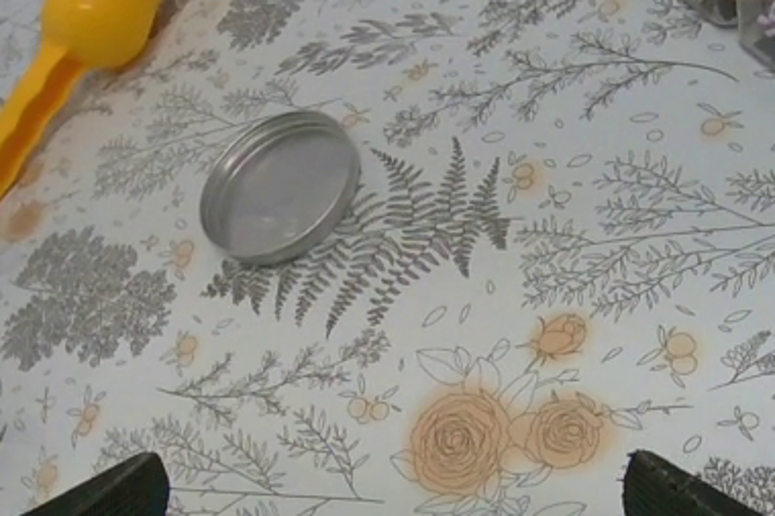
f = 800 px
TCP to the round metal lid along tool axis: 25.2cm
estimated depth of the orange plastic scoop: 47.4cm
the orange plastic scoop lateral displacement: left: 18.0cm
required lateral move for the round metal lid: left
